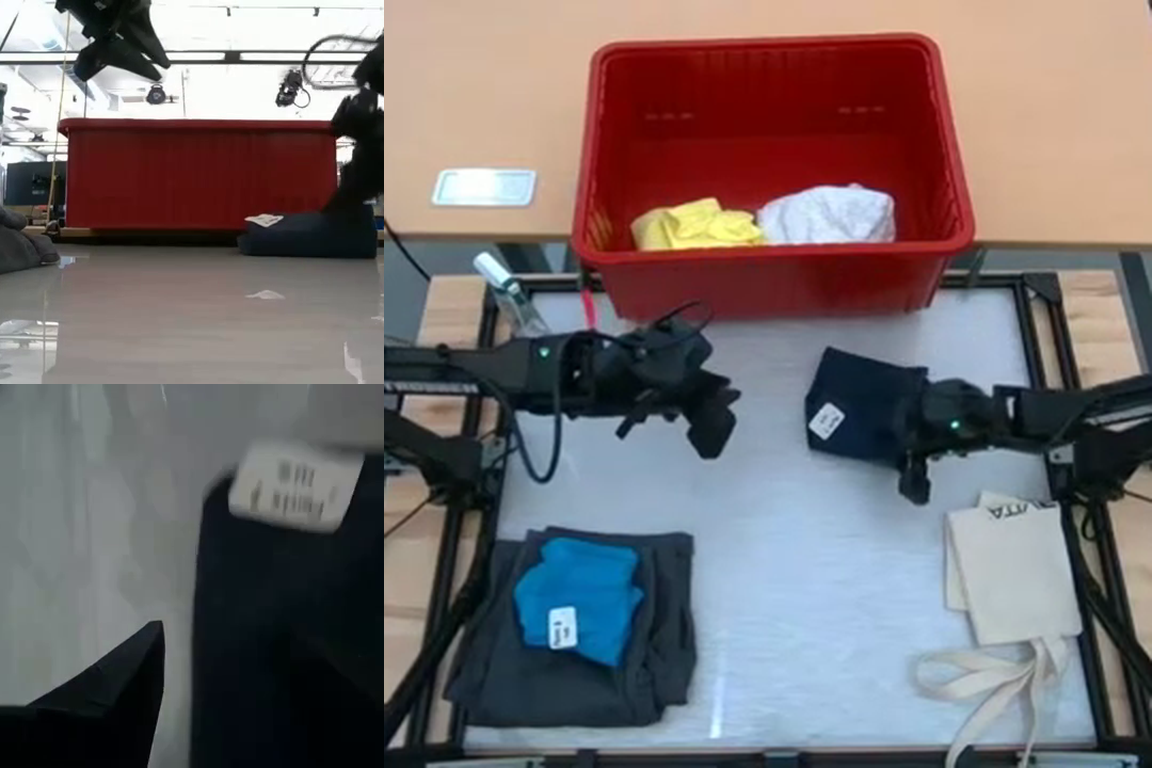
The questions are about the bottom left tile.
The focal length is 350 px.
**Side offset from my fingertips to the cloth near column 327, row 587? No need to be exact.**
Right: 52 millimetres.

**Would the cloth near column 327, row 587 remain out ahead of the end effector after it moves 20 millimetres forward?**
Yes.

